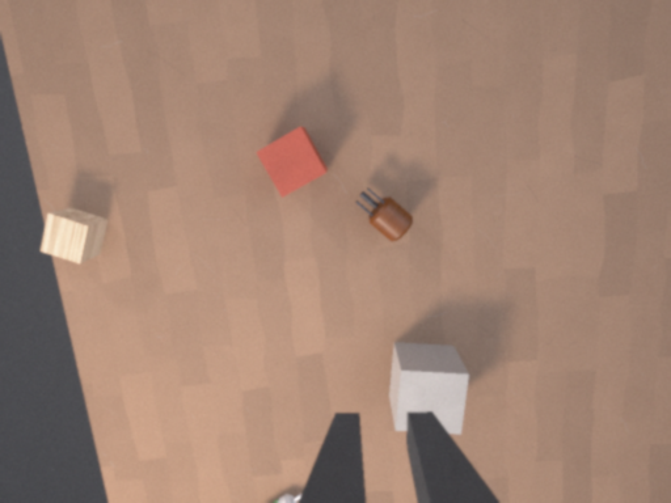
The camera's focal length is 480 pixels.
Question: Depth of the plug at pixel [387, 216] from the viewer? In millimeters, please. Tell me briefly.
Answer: Roughly 347 millimetres from the viewpoint.

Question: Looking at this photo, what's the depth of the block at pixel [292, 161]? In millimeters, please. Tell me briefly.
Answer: 336 millimetres.

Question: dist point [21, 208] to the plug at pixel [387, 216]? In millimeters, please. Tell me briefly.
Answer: roughly 1214 millimetres

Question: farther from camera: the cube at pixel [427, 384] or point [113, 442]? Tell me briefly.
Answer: That's point [113, 442].

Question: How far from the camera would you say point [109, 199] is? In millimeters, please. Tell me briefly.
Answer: It's roughly 381 millimetres from the lens.

